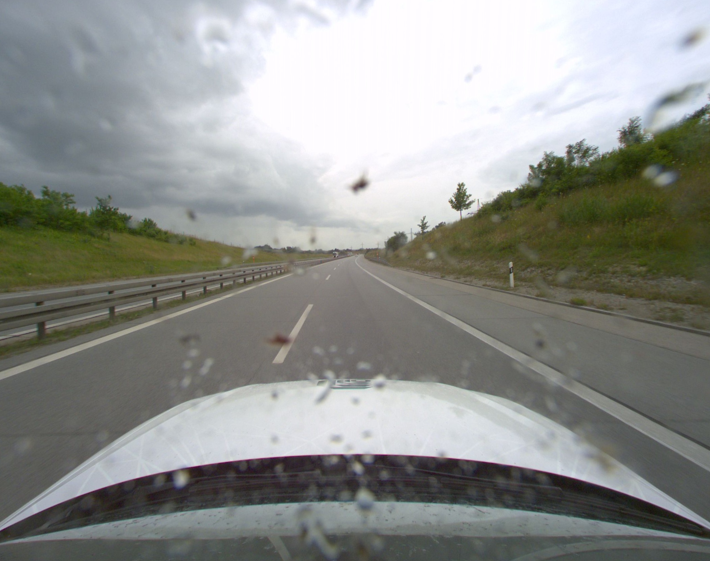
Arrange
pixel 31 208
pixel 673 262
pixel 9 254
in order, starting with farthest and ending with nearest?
pixel 31 208 > pixel 9 254 > pixel 673 262

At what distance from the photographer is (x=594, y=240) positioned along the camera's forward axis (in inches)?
564

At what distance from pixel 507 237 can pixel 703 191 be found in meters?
11.1

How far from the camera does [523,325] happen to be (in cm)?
719

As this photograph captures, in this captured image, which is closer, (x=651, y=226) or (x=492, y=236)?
(x=651, y=226)

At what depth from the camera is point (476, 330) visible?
6.87 m

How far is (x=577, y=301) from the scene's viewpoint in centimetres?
978

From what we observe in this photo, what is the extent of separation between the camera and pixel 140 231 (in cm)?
5310

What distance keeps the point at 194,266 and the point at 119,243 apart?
10031 millimetres

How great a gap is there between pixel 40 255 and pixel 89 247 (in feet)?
25.6

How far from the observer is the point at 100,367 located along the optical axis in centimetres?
460

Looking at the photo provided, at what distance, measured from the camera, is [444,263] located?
2859 cm

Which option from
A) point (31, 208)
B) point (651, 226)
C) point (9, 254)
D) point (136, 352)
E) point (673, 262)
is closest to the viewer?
point (136, 352)

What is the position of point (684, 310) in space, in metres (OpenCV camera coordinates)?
(7.22, 0.62, 7.66)

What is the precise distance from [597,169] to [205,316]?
1060 inches

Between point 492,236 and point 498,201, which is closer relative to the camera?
point 492,236

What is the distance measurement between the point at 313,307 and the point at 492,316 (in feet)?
16.4

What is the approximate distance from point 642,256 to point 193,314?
1436 centimetres

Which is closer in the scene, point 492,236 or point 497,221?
point 492,236

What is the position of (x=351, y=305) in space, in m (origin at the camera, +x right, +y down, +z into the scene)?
(-0.13, 0.76, 10.44)

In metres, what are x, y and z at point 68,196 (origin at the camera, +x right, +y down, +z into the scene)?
(-37.84, -10.89, 40.71)

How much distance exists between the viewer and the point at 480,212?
42214mm

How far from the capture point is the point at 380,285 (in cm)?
1714
